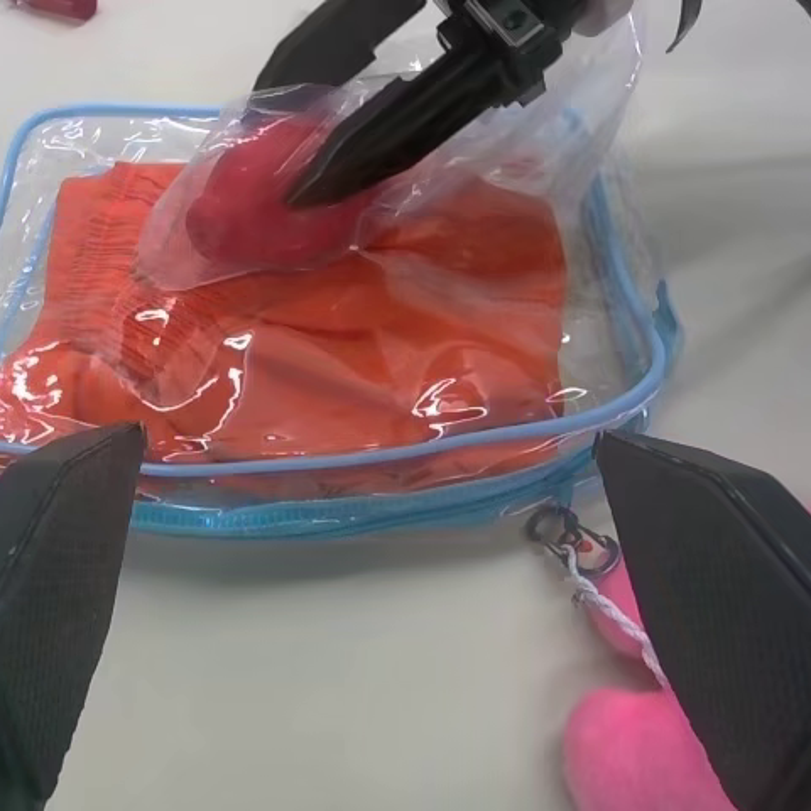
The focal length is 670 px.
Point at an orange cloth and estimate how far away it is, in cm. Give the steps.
Pixel: (419, 338)
Opposite edges: (42, 307), (560, 332)
Apparent size = √((560 − 42)² + (332 − 307)²) = 519 px
Physical size ≈ 17.6 cm
Depth = focal length × physical size ÷ apparent size = 670 × 17.6 ÷ 519 = 22.7 cm
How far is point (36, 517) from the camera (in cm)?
6.7
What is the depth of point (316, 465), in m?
0.183
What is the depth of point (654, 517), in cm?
8.5
